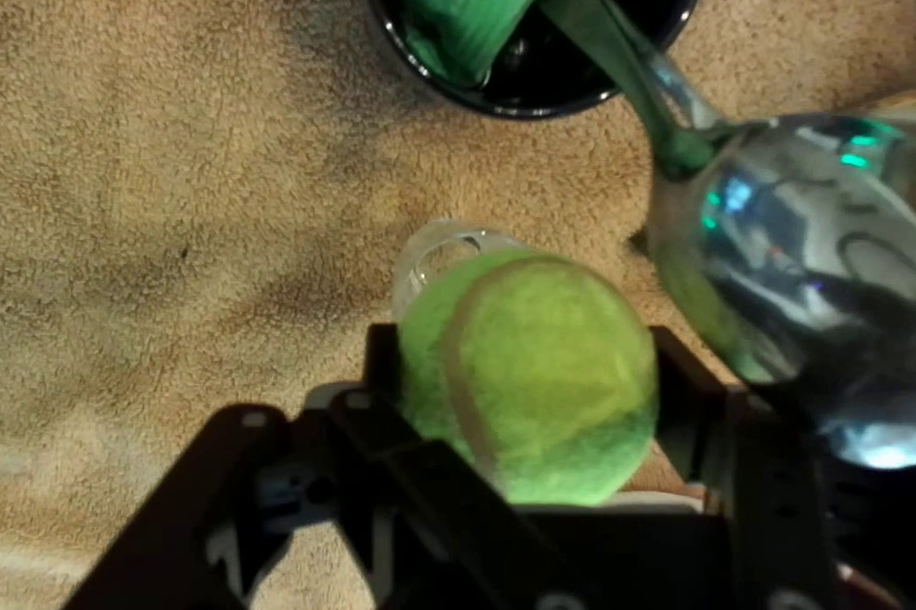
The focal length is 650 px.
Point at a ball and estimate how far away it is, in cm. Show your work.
Position in the image: (546, 396)
Edge pixels: (397, 328), (656, 424)
Size in the image = √((656 - 397)² + (424 - 328)²) = 276 px
Real size ≈ 6.0 cm
Distance = focal length · real size / size in the image = 650 · 6.0 / 276 = 14.1 cm
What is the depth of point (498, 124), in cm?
24.5
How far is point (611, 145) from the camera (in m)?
0.25
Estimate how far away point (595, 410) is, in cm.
13.4
